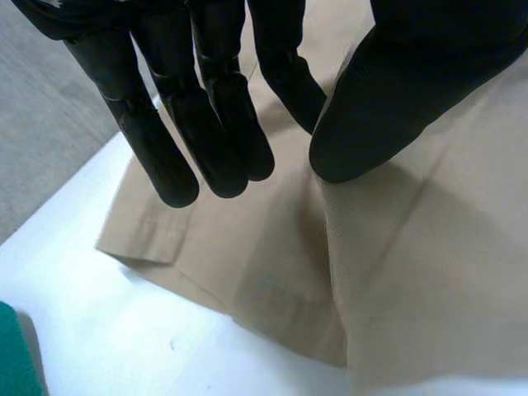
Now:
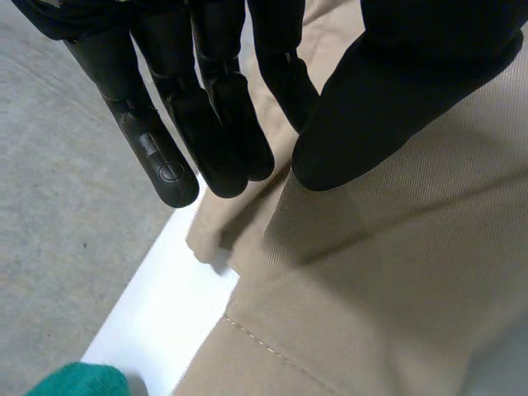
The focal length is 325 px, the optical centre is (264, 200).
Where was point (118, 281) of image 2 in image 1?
[1, 230]
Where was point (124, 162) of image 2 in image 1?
[31, 114]
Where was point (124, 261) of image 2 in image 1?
[11, 212]
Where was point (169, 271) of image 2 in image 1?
[64, 228]
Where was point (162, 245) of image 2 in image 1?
[59, 203]
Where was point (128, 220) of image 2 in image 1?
[24, 172]
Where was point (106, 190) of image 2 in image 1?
[5, 137]
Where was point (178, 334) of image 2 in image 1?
[68, 282]
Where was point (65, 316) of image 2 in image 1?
out of view
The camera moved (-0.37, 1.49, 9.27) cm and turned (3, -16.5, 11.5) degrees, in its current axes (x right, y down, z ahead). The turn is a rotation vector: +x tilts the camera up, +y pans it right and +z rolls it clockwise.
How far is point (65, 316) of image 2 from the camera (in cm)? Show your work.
Match in image 1: out of view, so can't triangulate
Depth by eye ≈ 54.8 cm
